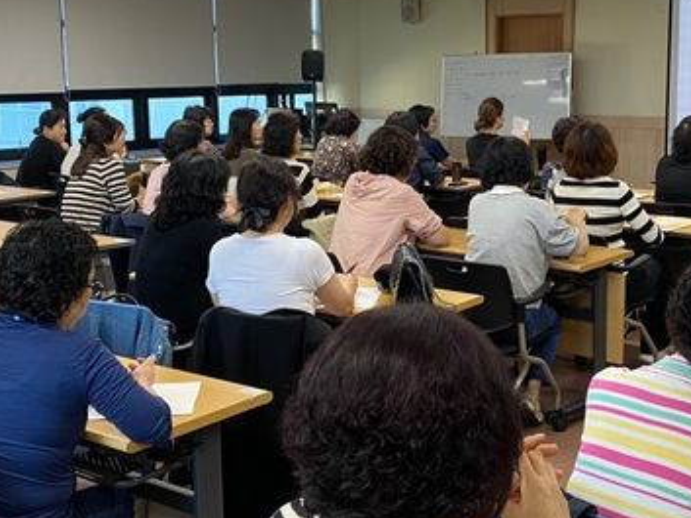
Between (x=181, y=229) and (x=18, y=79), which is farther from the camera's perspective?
(x=18, y=79)

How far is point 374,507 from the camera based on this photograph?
3.92ft

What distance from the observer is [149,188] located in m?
6.33

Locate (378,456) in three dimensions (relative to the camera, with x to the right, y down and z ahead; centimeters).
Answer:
(4, 22, 118)

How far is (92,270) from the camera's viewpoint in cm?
262

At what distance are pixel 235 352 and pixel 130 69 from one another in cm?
820

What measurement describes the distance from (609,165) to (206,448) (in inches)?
119

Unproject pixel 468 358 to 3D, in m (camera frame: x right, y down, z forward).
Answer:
(0.15, 0.12, 1.22)

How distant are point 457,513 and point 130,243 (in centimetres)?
477

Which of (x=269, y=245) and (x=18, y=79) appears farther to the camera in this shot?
(x=18, y=79)

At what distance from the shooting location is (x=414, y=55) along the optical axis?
12820 mm

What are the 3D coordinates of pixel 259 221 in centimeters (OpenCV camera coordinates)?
(-29, -13, 358)

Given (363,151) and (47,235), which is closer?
(47,235)

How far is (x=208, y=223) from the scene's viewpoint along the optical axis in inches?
158

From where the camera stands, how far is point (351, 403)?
47.3 inches

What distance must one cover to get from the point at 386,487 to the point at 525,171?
3651 mm

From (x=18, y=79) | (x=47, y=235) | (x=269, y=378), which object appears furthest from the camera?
(x=18, y=79)

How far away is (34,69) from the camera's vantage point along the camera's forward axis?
10294 millimetres

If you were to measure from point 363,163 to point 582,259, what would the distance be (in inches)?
44.7

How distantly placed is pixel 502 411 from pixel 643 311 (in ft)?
15.6

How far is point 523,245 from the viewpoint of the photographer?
4575 millimetres

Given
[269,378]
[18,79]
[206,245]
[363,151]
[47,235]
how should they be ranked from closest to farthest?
1. [47,235]
2. [269,378]
3. [206,245]
4. [363,151]
5. [18,79]

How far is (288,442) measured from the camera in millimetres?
1279
